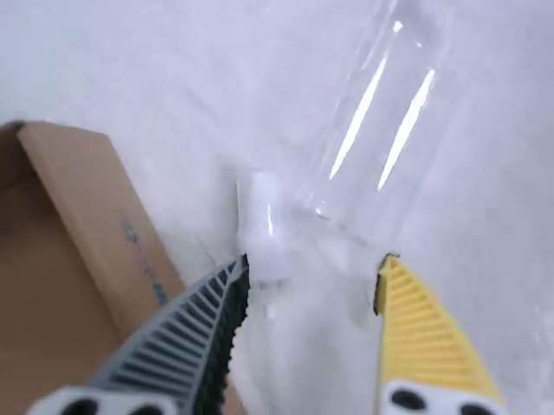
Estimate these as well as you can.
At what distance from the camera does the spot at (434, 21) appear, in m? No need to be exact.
0.16 m
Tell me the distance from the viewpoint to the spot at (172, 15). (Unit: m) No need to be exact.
0.16 m
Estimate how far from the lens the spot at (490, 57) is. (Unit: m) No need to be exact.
0.16 m
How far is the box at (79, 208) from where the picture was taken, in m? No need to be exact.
0.12 m
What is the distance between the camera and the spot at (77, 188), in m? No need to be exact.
0.13 m
